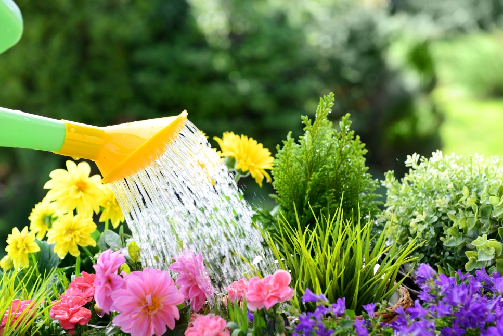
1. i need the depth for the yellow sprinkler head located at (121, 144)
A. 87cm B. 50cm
A
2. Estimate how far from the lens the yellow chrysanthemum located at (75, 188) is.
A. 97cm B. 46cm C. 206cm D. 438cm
A
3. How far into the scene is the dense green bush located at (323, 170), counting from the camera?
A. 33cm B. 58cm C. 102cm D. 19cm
C
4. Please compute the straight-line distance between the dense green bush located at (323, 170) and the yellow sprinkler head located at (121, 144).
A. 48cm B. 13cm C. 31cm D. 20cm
C
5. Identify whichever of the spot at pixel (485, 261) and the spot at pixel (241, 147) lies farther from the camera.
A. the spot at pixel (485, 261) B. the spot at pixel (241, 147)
B
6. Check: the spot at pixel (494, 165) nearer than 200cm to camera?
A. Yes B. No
A
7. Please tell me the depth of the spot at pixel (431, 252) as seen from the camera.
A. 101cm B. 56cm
A
